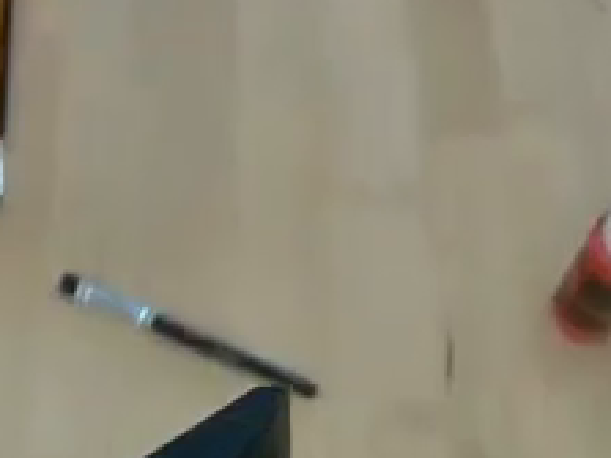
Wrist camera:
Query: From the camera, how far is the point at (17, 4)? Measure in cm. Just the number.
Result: 51.0
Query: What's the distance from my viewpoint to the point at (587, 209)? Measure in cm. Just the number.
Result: 44.5
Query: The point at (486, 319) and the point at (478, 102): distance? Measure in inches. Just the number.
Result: 4.9
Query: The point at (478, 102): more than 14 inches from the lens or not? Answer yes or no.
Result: Yes.
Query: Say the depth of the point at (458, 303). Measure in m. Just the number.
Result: 0.423
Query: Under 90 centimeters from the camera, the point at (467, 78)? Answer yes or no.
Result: Yes.
